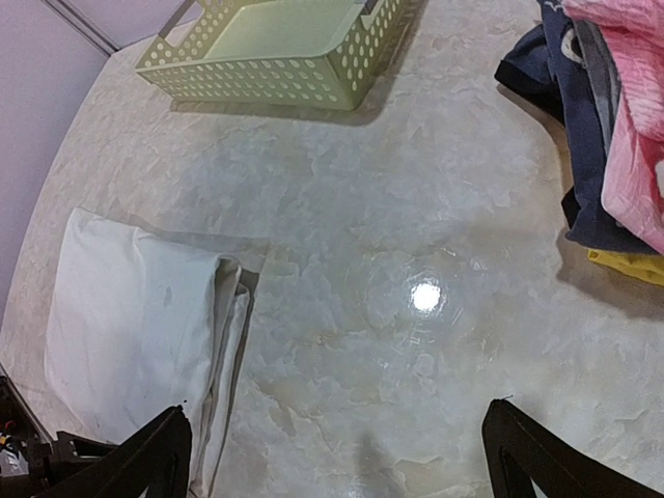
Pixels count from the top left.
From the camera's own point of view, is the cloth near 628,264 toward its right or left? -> Right
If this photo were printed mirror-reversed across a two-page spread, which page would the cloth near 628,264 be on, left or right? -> Left
